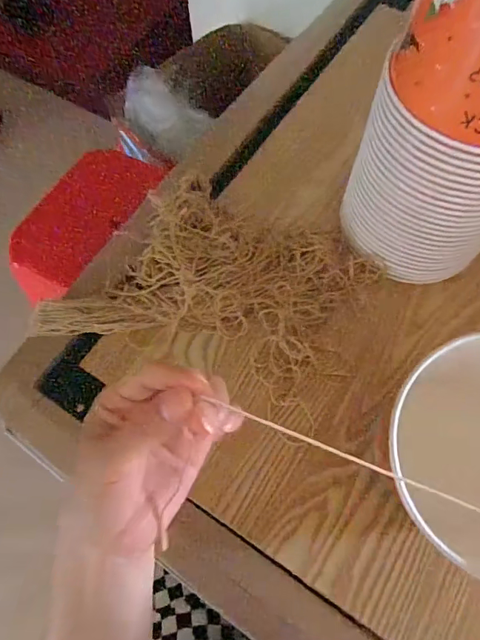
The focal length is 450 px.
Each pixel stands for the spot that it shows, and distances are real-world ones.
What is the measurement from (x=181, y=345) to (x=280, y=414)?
0.407ft

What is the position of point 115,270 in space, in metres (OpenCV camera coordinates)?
(-0.137, -0.055, 0.498)

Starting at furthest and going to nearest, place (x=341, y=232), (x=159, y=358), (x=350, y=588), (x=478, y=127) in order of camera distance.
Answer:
(x=341, y=232)
(x=159, y=358)
(x=350, y=588)
(x=478, y=127)

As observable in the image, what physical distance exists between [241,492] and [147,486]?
0.20 m

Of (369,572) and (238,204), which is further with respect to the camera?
(238,204)

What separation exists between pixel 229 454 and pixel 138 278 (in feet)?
0.69

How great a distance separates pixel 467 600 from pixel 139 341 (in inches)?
14.80

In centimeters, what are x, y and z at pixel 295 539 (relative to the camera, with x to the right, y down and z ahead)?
(4.9, 19.7, 40.3)

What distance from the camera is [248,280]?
47.9 centimetres

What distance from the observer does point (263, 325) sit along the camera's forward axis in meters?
0.47

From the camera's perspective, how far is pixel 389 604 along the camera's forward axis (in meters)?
0.38

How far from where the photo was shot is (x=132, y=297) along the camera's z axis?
0.48m

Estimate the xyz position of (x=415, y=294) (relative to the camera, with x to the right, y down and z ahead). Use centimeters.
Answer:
(19.1, -2.8, 49.0)

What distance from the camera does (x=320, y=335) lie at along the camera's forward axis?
0.47m

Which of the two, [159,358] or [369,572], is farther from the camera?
[159,358]

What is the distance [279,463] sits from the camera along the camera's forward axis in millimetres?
425

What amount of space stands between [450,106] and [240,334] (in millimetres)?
271

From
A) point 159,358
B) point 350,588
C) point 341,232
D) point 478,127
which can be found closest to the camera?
point 478,127

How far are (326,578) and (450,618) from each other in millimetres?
105

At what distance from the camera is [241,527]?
1.326ft

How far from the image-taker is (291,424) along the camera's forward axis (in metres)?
0.44

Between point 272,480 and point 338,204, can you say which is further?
point 338,204

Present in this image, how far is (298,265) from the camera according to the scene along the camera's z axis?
0.49m
